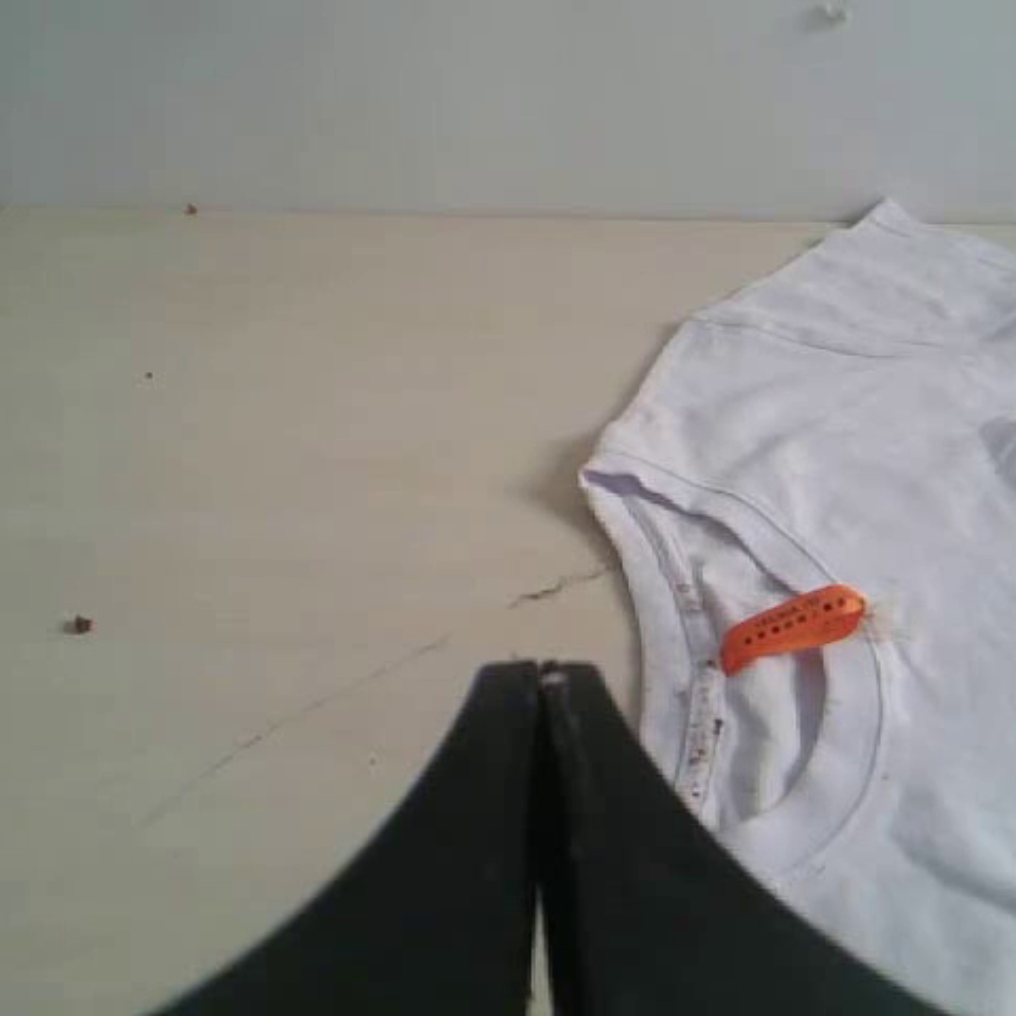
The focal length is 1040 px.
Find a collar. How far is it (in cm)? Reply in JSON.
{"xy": [856, 741], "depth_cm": 32.8}
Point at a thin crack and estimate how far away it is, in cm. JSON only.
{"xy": [559, 583], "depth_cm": 38.8}
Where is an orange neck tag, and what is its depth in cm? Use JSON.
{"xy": [792, 627], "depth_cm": 34.9}
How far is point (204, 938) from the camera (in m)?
0.276
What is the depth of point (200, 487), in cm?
43.5
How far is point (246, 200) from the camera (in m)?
0.672
